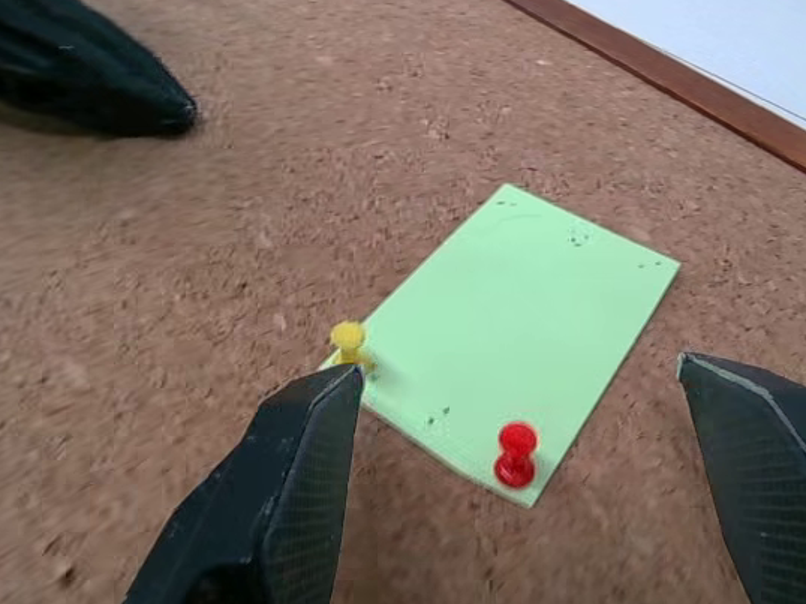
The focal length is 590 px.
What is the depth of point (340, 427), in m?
0.096
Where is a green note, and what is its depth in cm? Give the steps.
Location: (514, 324)
Endpoints: (415, 273), (603, 389)
Size in pixels = √((603 − 415)² + (389 − 273)²) = 221 px
Real size ≈ 5.1 cm
Depth = focal length × real size ÷ size in pixels = 590 × 5.1 ÷ 221 = 13.6 cm
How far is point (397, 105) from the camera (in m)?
0.185
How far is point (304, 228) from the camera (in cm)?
14.9
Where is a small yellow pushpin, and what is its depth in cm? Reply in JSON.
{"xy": [348, 334], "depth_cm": 11.5}
